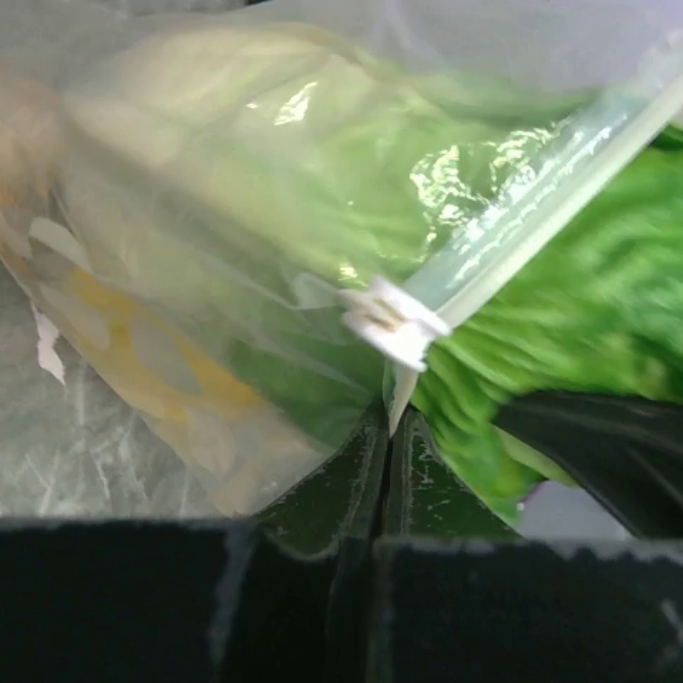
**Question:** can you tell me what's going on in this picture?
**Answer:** a dark gripper is at the edge of a clear zip bag with a white slider, with something bright green and leafy-looking showing on the right and a grey surface on the left.

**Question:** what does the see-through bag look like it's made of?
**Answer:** clear plastic

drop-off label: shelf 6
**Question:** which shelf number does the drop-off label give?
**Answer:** the label says shelf 6.

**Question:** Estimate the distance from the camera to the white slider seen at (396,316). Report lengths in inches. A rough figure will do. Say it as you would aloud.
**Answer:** four inches

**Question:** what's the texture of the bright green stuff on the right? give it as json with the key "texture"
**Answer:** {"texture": "wrinkled"}

